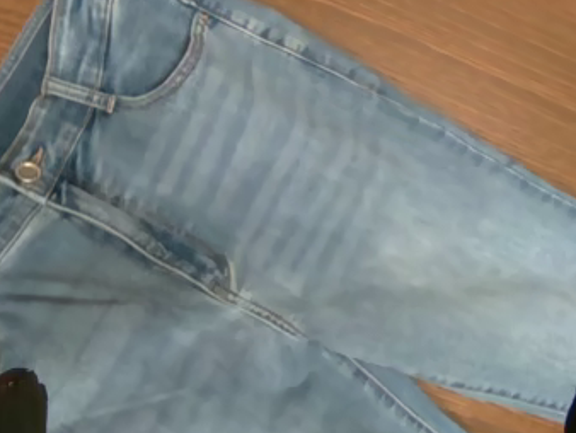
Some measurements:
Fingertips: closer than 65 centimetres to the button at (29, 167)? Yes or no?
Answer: yes
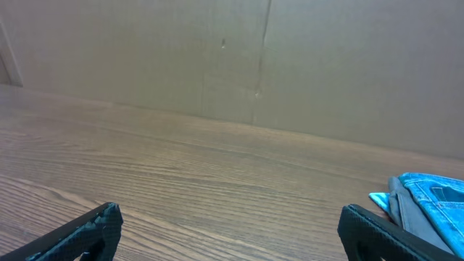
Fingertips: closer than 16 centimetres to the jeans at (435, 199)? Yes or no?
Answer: no
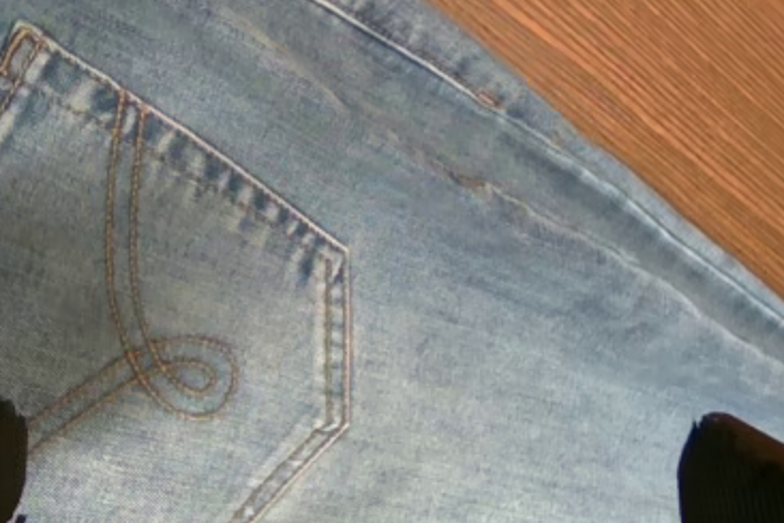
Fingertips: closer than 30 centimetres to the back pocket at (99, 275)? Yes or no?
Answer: yes
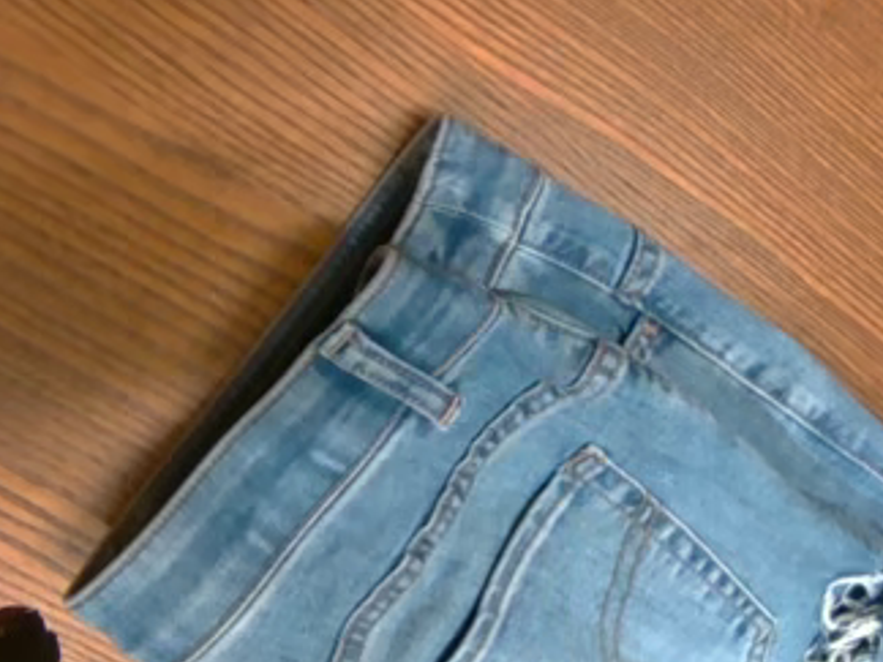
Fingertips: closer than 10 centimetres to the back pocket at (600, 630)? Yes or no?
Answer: no
